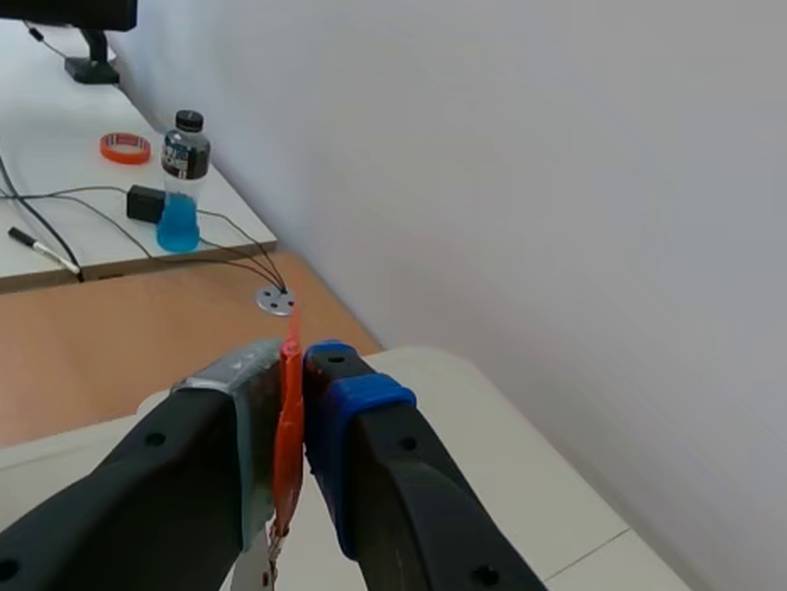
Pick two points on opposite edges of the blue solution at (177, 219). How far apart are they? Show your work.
Physical span ~ 9.3 cm
Edges: (177, 193), (177, 251)
Apparent span = 251 - 193 = 58 px
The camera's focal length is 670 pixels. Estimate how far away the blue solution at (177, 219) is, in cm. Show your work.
Depth = focal length * physical span / apparent span = 670 * 9.3 / 58 = 107.4 cm
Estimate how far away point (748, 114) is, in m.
0.559
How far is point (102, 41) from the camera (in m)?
1.490
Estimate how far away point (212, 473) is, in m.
0.096
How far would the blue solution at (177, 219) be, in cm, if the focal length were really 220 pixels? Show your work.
Depth = focal length * physical span / apparent span = 220 * 9.3 / 58 = 35.3 cm
